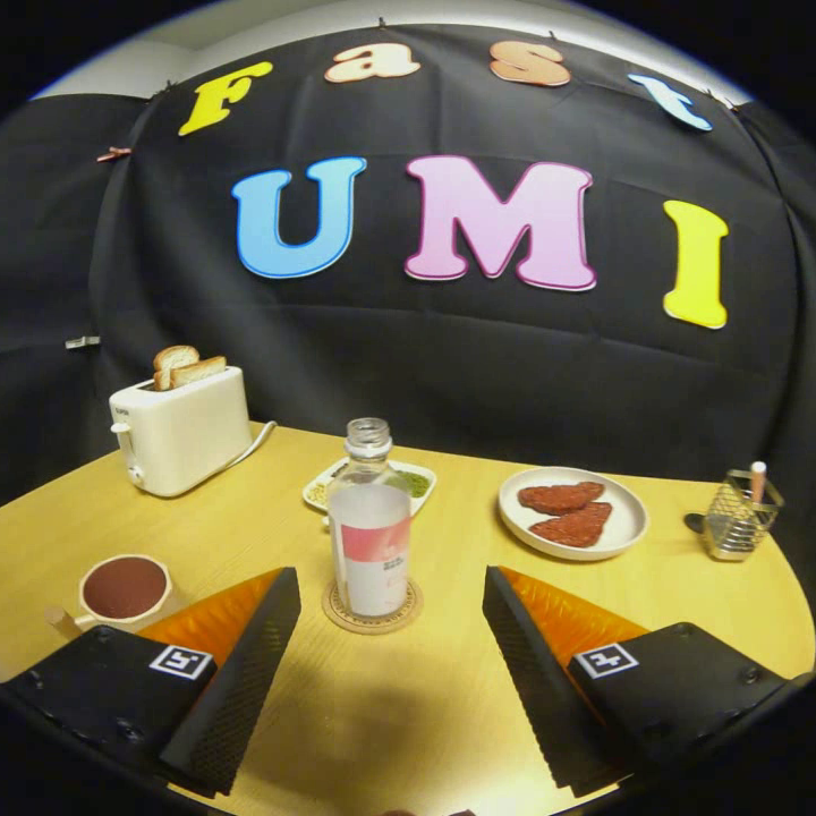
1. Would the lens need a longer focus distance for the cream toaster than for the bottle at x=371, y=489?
Yes
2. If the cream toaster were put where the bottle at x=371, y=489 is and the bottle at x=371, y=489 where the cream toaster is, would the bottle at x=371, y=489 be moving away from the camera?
Yes
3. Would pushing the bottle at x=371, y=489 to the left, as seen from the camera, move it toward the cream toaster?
Yes
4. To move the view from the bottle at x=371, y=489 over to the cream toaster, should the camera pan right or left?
Left
